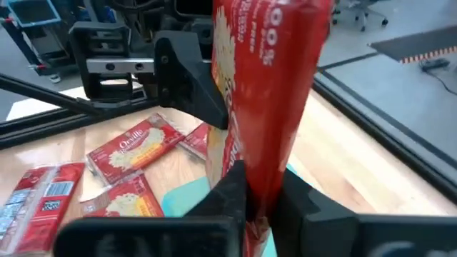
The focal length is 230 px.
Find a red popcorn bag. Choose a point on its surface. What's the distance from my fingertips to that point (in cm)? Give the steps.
Where the fingertips would meet: pixel (251, 169), depth ≈ 10.9 cm
Red popcorn bag: pixel (129, 153), depth ≈ 43.9 cm
Ahead = object depth − fingertip depth = 43.9 − 10.9 = 33.0 cm
Right of the fingertips ≈ -20.0 cm
Down from the fingertips ≈ 2.5 cm
Distance = √(ahead² + right² + down²) = √(33.0² + (-20.0)² + 2.5²) = 38.7 cm
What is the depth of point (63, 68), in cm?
222.7
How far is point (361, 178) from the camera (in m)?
0.39
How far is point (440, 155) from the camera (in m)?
1.45
